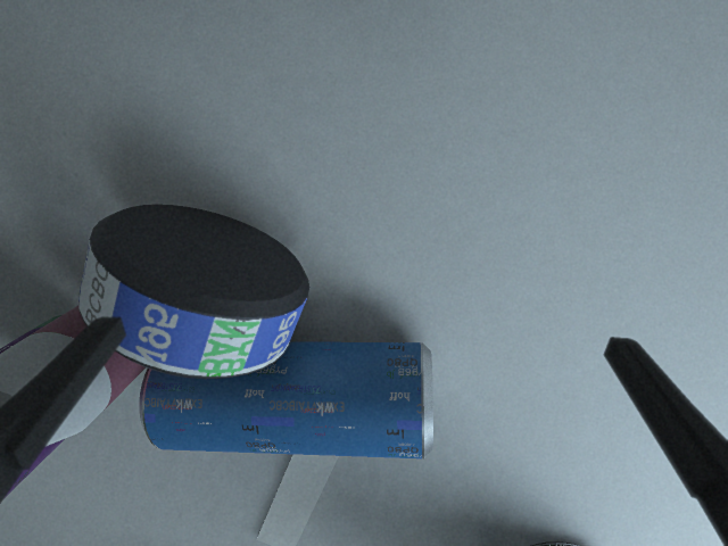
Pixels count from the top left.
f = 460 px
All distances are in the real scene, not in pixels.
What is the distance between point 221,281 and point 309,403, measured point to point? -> 7 centimeters.
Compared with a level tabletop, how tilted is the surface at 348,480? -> 0°.
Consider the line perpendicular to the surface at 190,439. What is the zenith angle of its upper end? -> 14°.
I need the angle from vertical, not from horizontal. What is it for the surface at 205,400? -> 60°.
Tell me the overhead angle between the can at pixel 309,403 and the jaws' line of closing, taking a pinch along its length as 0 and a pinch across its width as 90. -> 5°.
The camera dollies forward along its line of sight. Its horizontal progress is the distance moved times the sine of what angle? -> 22°.
